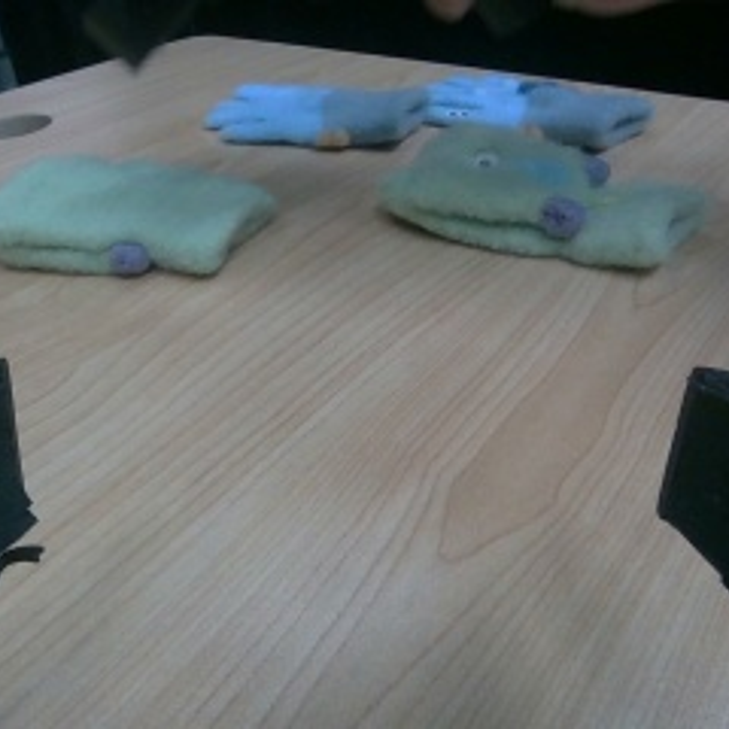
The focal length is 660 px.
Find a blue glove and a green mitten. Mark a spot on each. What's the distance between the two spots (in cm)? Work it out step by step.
Blue glove: at (320, 116), depth ≈ 36.7 cm
Green mitten: at (89, 217), depth ≈ 26.2 cm
Offset in the image plane ≈ 12.7 cm
Depth offset = 36.7 − 26.2 = 10.5 cm
Total distance = √(offset in the image plane² + depth offset²) = √(12.7² + 10.5²) = 16.5 cm
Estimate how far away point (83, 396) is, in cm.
20.5
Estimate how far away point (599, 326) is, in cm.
21.7
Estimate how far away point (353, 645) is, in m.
0.135
